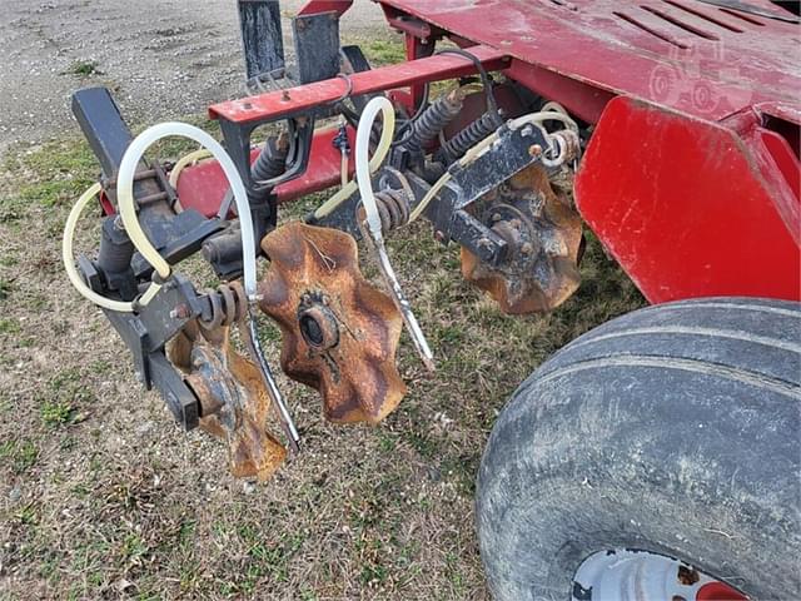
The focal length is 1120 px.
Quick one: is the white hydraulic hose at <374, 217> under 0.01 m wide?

nope

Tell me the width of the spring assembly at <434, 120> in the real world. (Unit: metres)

Something like 0.07 m.

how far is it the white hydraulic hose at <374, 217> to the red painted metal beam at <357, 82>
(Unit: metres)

Around 0.36 m.

